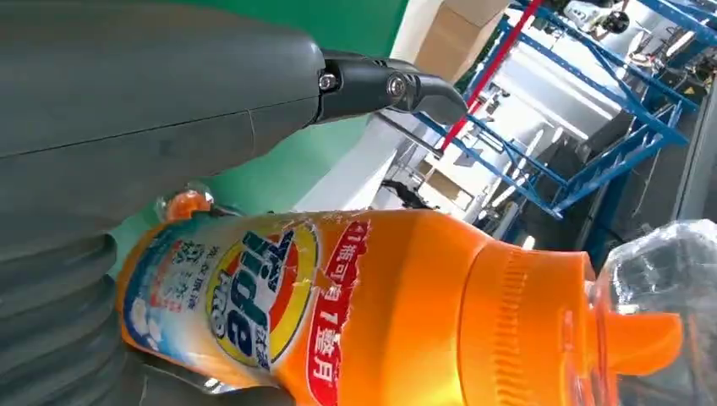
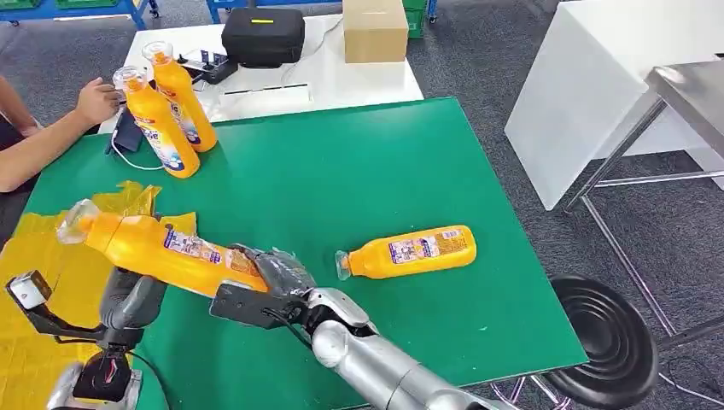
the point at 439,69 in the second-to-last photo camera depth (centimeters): 99.1
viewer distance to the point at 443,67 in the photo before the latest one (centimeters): 97.8
